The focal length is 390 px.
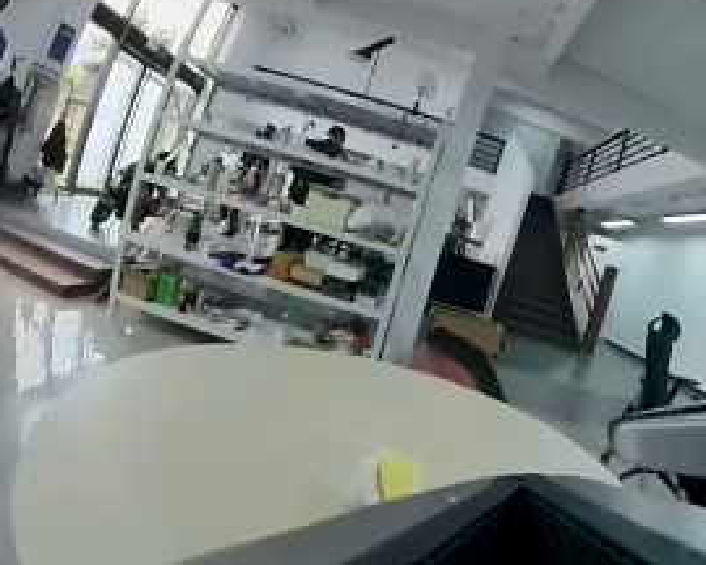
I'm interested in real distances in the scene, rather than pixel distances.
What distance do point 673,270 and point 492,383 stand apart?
12.545 feet

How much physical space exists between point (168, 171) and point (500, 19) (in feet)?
8.55

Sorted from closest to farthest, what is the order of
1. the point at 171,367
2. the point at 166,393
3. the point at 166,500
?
the point at 166,500 < the point at 166,393 < the point at 171,367

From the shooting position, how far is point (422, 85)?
241.8 centimetres

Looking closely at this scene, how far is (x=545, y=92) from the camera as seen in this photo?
264.4cm

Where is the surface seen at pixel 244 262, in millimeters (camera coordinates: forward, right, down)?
(2791, -730, -130)

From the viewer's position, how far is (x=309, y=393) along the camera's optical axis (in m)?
0.84

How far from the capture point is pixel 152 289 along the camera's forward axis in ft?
9.28

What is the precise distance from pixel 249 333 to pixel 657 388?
8.520ft

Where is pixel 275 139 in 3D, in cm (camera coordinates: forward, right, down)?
(295.7, -59.6, -102.9)

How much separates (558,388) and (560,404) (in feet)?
1.34

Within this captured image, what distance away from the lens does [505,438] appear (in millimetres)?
776

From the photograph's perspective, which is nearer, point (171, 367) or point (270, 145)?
point (171, 367)

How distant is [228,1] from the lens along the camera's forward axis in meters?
3.17

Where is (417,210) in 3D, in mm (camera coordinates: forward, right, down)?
(2422, 379, -447)

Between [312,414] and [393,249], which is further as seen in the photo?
[393,249]

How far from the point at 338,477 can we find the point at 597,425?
2954 millimetres

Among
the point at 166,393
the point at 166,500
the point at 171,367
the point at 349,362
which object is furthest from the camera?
the point at 349,362

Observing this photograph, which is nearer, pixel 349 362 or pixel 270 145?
pixel 349 362

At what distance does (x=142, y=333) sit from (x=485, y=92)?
2.97 m

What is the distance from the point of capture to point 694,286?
12.323 ft

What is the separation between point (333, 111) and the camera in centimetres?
276.2

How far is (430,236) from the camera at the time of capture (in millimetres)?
2897
